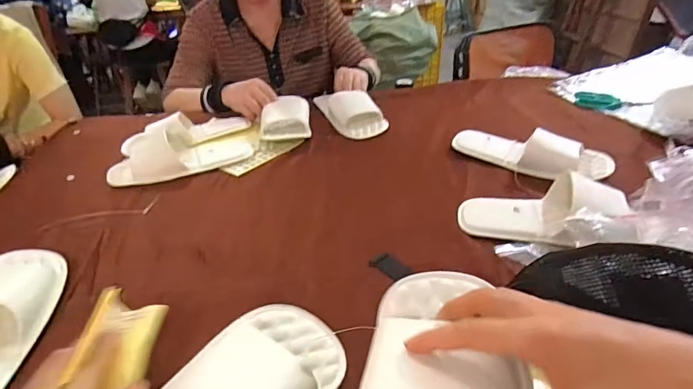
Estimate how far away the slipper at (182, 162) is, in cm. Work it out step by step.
Opposite edges: (106, 179), (254, 147)
Physical size parallel to the image plane ~ 25.5 cm
Apparent size = sqrt((254 - 106)**2 + (179 - 147)**2) = 151 px
Focal length ~ 430 px
Depth = focal length * physical size / apparent size = 430 * 25.5 / 151 = 72.6 cm
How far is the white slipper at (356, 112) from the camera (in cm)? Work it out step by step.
Opposite edges: (313, 99), (389, 127)
Physical size parallel to the image plane ~ 16.2 cm
Apparent size = sqrt((389 - 313)**2 + (127 - 99)**2) = 81 px
Depth = focal length * physical size / apparent size = 430 * 16.2 / 81 = 86.0 cm
